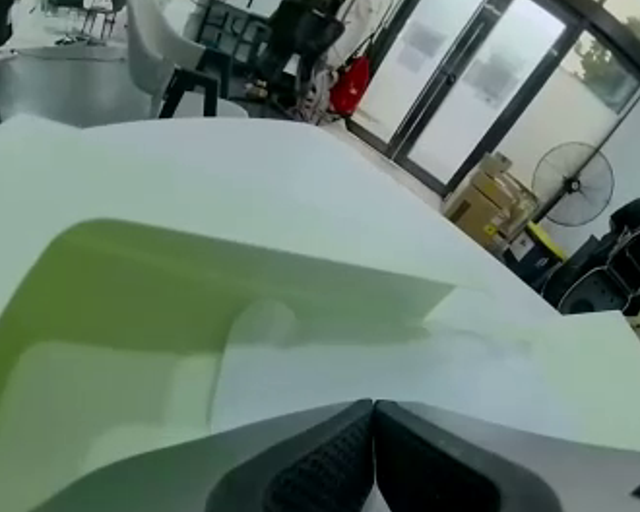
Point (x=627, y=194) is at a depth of 6.6 feet.
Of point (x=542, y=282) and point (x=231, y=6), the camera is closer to point (x=542, y=282).
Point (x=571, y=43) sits 6.2 feet from the camera.
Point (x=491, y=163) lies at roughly 7.4 feet from the camera.
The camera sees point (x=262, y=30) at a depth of 6.8 feet.
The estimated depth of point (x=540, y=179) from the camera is 7.4 feet.
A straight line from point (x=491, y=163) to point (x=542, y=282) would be 4.0 feet long.
